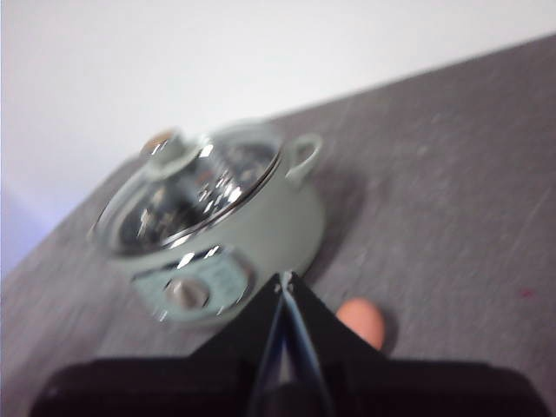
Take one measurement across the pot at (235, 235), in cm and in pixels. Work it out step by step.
Real size ≈ 27.3 cm
Edge pixels: (90, 229), (325, 219)
Size in the image = sqrt((325 - 90)^2 + (229 - 219)^2) = 235 px
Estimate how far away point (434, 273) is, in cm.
37.4
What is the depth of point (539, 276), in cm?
32.7
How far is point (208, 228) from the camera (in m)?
0.35
